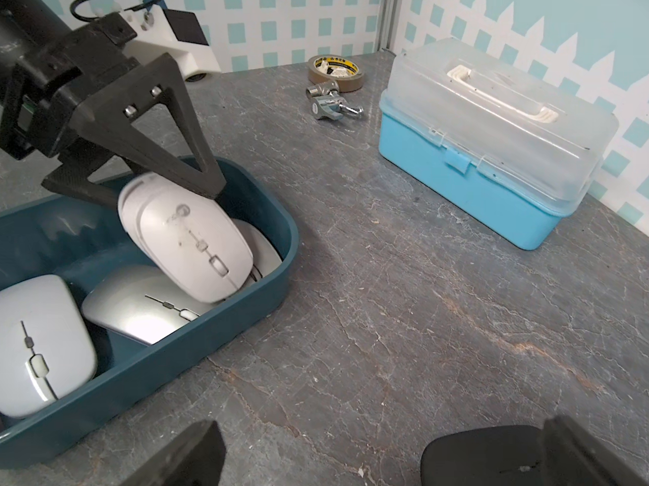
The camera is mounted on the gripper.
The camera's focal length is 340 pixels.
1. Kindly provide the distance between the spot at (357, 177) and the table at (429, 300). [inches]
7.5 in.
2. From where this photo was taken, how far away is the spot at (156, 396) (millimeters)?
272 mm.
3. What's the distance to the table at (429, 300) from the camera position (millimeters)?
334 mm.
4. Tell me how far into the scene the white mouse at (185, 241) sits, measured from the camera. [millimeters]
263 mm.
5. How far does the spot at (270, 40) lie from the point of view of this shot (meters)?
0.675 m.
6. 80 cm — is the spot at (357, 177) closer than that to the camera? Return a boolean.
True
